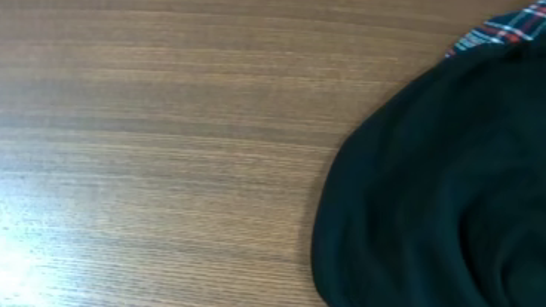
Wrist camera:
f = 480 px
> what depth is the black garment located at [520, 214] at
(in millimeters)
273
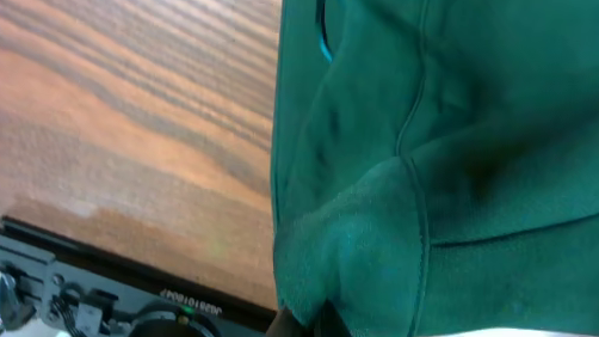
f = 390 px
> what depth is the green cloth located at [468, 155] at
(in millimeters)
194
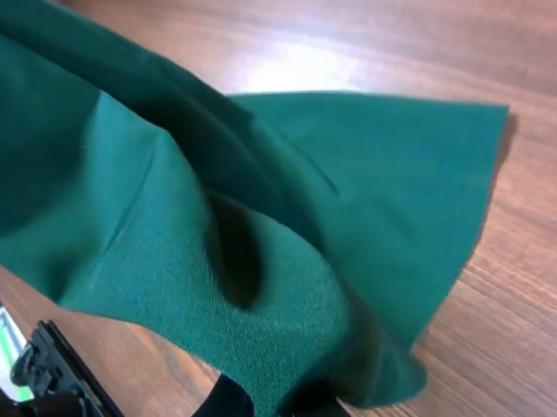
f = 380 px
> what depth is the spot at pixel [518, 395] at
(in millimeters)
278
